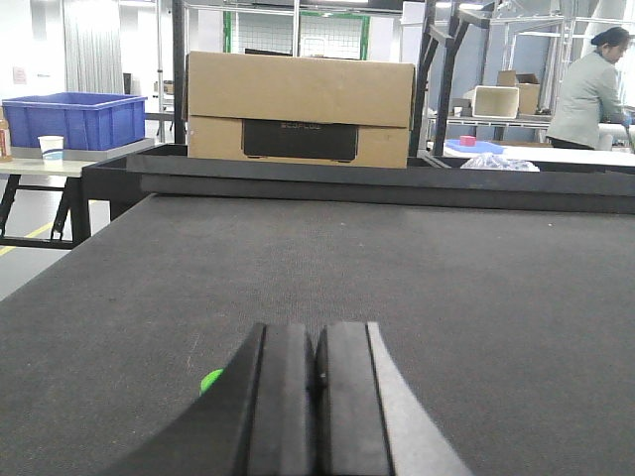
Please tell me whether the spot at (416, 403) or the spot at (31, 347) is farther from the camera.
Answer: The spot at (31, 347)
Depth reading at the spot at (266, 249)?
Answer: About 70.3 centimetres
Compute the norm of the vector from the spot at (31, 347) to the spot at (115, 328).
Answer: About 7.0 centimetres
What's farther from the viewpoint: the spot at (241, 229) or the spot at (115, 328)?
Answer: The spot at (241, 229)
what depth is the spot at (337, 197) at
Answer: About 100.3 centimetres
What's the 3D distance the spot at (539, 208) to the spot at (241, 229)?
Answer: About 62.4 centimetres
How far is the spot at (539, 208) from where the picture was taken?
Answer: About 101.1 centimetres
distance from the spot at (337, 197) to the spot at (416, 403)?
Answer: About 92.0 centimetres
